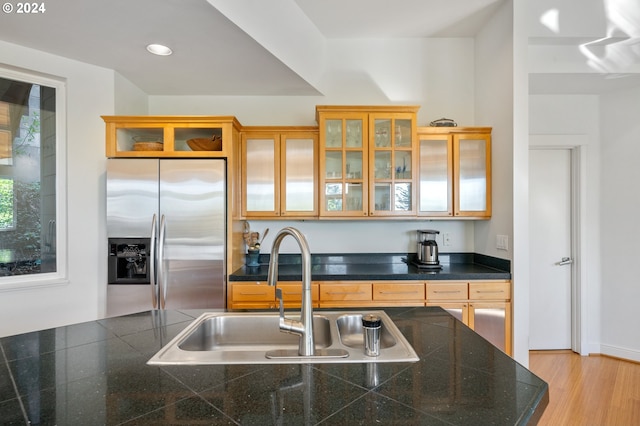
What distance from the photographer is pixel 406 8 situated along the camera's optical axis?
2.69 m

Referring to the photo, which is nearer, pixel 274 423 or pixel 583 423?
pixel 274 423

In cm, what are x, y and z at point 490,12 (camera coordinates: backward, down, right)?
(-275, -175, 149)

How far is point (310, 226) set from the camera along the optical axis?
124 inches

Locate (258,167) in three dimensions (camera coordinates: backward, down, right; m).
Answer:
(-2.85, -0.41, -0.56)

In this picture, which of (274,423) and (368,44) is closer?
(274,423)

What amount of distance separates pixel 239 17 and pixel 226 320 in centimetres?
184

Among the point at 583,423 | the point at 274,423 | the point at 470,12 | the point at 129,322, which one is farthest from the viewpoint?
the point at 470,12

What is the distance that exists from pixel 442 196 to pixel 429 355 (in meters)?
2.04

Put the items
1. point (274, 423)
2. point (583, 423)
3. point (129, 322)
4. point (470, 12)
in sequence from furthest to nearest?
point (470, 12), point (583, 423), point (129, 322), point (274, 423)

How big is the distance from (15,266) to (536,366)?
14.5ft

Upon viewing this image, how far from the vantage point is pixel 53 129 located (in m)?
2.54

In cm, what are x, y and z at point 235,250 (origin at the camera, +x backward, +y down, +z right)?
(-267, 32, -71)

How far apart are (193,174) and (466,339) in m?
2.15

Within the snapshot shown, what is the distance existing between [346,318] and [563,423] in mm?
1936

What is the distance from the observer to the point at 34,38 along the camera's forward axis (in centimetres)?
223

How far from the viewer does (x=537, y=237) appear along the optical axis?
3240 mm

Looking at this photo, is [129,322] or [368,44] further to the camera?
[368,44]

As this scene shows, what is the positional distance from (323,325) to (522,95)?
2.39 metres

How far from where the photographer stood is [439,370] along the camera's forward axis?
37.2 inches

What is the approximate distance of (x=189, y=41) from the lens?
7.34ft

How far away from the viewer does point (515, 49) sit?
8.14ft

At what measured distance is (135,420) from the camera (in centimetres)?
72
